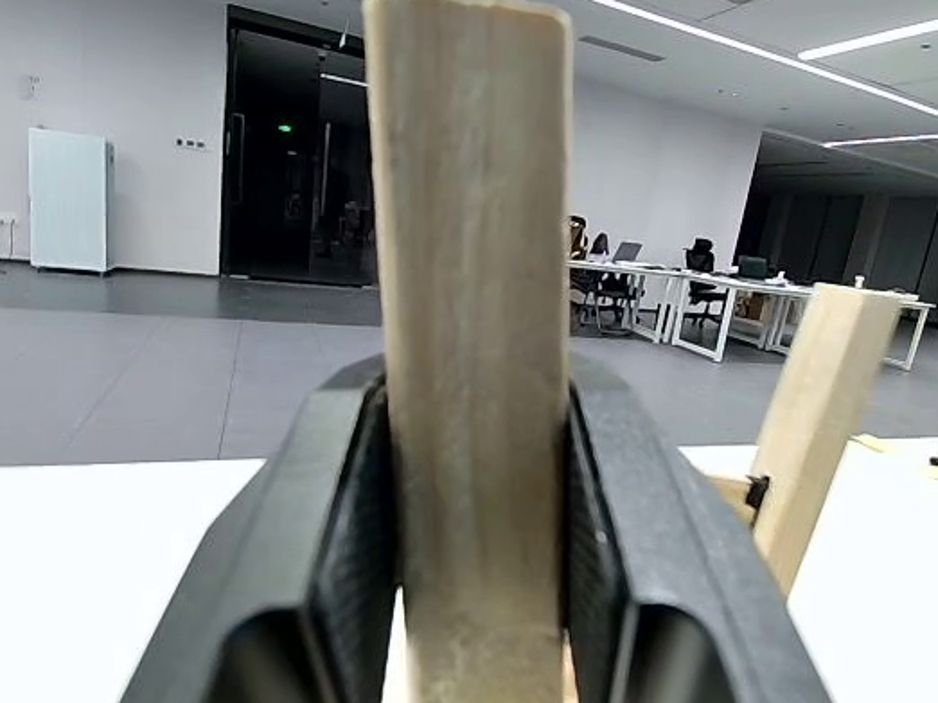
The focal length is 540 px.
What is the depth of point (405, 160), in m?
0.066
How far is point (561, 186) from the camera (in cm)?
6.7
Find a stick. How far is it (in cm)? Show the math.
Location: (471, 71)
Endpoints: (387, 379), (566, 368)
Span in the image = sqrt((566 - 387)^2 + (379 - 368)^2) = 179 px
Actual span ≈ 2.3 cm
Distance = focal length * actual span / span in the image = 540 * 2.3 / 179 = 6.9 cm
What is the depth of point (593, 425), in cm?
6.8
